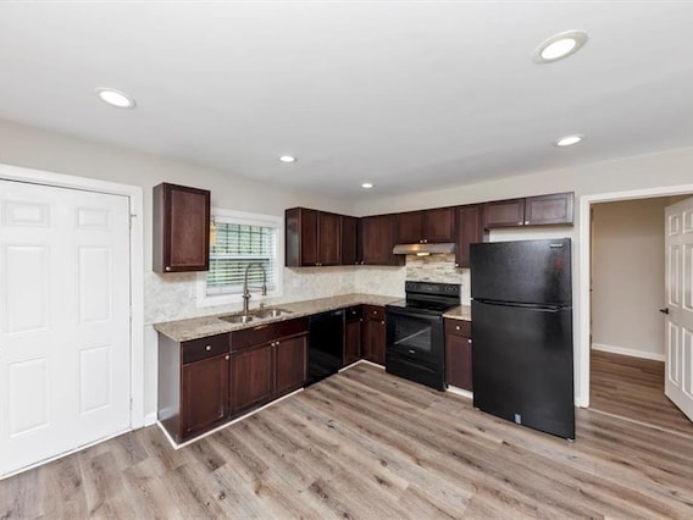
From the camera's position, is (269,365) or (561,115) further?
(269,365)

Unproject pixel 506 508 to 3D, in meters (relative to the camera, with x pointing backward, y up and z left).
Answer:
(-1.80, -1.51, -0.97)

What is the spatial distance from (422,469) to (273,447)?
3.79 ft

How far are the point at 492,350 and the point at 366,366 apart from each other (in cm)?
177

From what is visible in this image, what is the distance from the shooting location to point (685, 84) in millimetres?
1622

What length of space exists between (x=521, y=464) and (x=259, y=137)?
3.15 meters

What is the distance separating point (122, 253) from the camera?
2.45 m

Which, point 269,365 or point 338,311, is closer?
point 269,365

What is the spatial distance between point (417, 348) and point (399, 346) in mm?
256

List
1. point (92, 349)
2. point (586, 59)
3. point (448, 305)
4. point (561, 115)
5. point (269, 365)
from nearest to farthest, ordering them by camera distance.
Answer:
point (586, 59)
point (561, 115)
point (92, 349)
point (269, 365)
point (448, 305)

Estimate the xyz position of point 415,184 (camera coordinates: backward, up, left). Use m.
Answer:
(-3.77, 0.96, -0.87)

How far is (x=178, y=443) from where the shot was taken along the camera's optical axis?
7.56 ft

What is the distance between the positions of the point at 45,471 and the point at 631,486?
4.01m

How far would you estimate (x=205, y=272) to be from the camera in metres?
3.02

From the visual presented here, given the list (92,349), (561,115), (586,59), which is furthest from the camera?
(92,349)

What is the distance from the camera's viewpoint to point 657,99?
1.76 meters

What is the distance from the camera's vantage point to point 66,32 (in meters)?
1.18

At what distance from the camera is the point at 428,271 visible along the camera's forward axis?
4154 millimetres

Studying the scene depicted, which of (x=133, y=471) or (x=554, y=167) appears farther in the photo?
(x=554, y=167)

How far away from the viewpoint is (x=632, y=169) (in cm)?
277

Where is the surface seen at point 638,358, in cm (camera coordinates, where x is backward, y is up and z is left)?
(-433, -142, -421)

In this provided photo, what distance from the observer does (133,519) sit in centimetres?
167

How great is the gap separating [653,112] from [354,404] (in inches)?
129
